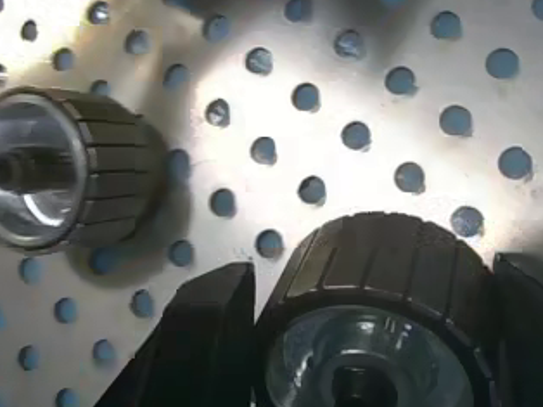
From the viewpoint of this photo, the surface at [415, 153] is 13.6cm away.
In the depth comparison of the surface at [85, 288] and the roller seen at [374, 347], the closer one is the roller seen at [374, 347].
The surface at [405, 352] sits 9.5cm from the camera.
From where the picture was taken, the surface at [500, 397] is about 9.6cm away.
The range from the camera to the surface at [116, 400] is 7.4cm.
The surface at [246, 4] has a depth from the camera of 15.4cm.
